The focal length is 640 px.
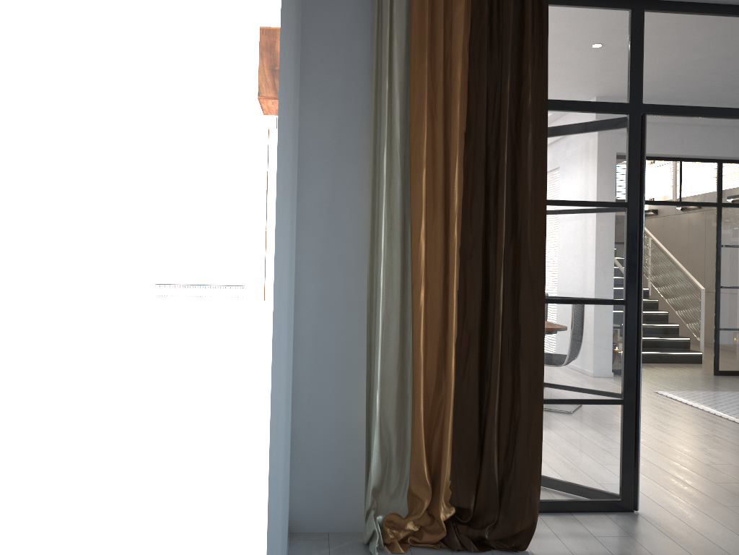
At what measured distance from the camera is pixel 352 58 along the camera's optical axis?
304 centimetres

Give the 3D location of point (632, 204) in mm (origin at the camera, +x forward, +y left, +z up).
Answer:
(3370, -1386, 298)

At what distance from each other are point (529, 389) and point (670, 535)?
1047mm

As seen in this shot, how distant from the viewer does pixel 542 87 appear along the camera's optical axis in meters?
2.97

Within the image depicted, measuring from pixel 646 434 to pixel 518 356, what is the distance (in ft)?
8.83

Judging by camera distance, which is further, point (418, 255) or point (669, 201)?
point (669, 201)

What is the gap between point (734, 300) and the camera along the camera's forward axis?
802 centimetres

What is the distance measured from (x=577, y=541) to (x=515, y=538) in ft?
1.05

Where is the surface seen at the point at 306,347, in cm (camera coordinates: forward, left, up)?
(301, 30, -41)

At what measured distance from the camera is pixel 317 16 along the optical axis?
119 inches

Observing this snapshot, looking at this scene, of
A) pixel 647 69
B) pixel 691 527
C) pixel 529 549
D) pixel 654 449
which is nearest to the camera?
pixel 529 549

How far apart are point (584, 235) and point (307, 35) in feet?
5.70

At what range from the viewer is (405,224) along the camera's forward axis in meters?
3.02

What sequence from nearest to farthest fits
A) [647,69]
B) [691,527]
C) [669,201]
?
[691,527] → [647,69] → [669,201]

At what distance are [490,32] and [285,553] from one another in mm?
2505

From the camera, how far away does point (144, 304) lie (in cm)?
1814

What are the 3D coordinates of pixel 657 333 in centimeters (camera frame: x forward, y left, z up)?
(955, -429, -108)

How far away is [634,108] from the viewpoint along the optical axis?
337cm

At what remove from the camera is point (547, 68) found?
117 inches

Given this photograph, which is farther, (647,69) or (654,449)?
(654,449)

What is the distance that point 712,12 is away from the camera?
3.41m

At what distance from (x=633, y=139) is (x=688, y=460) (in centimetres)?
232
